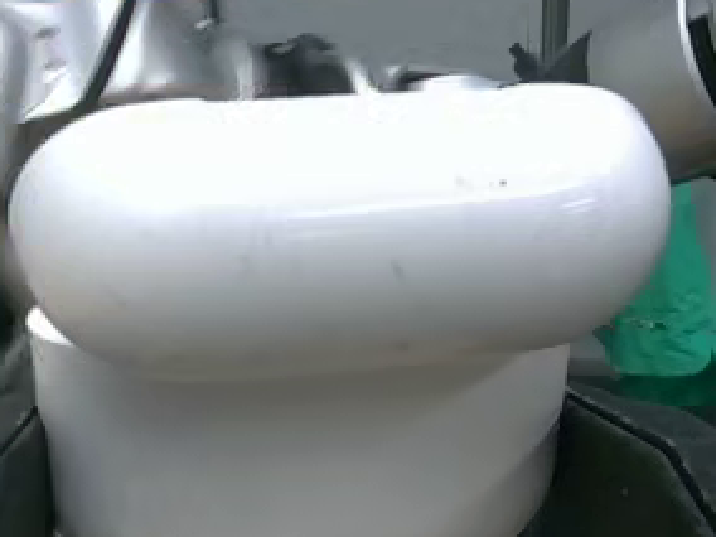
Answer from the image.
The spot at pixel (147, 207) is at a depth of 0.071 m.
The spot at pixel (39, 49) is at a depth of 0.272 m.
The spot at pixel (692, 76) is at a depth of 0.342 m.
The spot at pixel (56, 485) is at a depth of 0.089 m.
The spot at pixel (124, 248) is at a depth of 0.070 m.
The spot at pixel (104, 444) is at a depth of 0.085 m.
